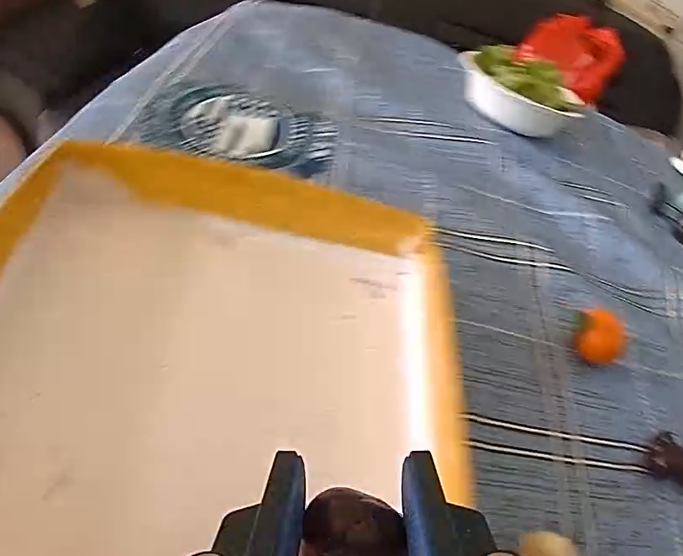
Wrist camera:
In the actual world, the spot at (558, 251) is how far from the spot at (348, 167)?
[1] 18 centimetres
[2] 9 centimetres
1

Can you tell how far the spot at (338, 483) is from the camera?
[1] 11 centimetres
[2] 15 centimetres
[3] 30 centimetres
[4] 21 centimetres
4

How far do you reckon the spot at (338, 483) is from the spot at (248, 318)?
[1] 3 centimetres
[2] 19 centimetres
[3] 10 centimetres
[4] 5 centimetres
3

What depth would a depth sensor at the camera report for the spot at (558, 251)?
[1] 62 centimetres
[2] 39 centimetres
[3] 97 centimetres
2

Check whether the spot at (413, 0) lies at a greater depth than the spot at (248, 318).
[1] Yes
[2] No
1

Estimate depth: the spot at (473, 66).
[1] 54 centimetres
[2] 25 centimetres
1

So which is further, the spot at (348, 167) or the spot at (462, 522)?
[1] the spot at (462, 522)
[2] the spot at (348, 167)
2

